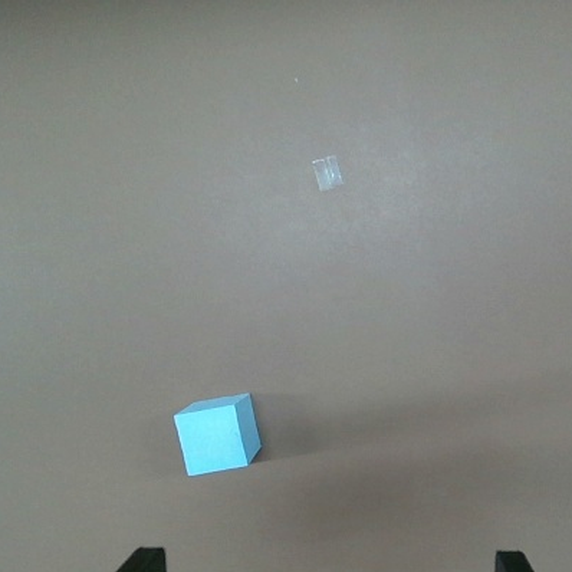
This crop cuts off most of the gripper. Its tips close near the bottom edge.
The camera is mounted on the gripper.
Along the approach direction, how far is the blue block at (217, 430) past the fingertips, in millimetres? approx. 354 millimetres
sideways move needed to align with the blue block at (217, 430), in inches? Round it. 5 inches left
